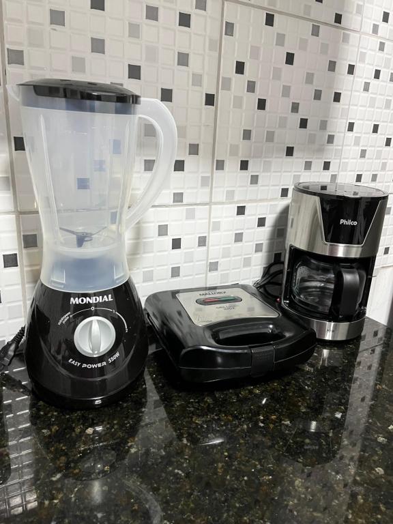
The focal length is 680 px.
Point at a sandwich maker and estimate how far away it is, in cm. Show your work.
Location: (226, 333)
Edge pixels: (147, 318), (314, 346)
Size in the image = sqrt((314 - 147)**2 + (346 - 318)**2) = 169 px
Physical size ~ 21.3 cm
Distance from the camera = focal length * physical size / size in the image = 680 * 21.3 / 169 = 85.7 cm
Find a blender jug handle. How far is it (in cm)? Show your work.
Location: (162, 155)
Edge pixels: (129, 226), (164, 105)
Size in the image = sqrt((164 - 129)**2 + (226 - 105)**2) = 126 px
Physical size ~ 14.6 cm
Distance from the camera = focal length * physical size / size in the image = 680 * 14.6 / 126 = 78.8 cm
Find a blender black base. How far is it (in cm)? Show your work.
Location: (72, 354)
Edge pixels: (33, 385), (139, 303)
Size in the image = sqrt((139 - 33)**2 + (385 - 303)**2) = 134 px
Physical size ~ 15.1 cm
Distance from the camera = focal length * physical size / size in the image = 680 * 15.1 / 134 = 76.6 cm
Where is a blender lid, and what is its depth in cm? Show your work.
Location: (82, 91)
Edge pixels: (18, 84), (139, 96)
Size in the image = sqrt((139 - 18)**2 + (96 - 84)**2) = 122 px
Physical size ~ 12.5 cm
Distance from the camera = focal length * physical size / size in the image = 680 * 12.5 / 122 = 69.7 cm
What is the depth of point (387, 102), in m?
1.14
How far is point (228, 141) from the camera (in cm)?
97.1
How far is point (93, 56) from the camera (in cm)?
83.6
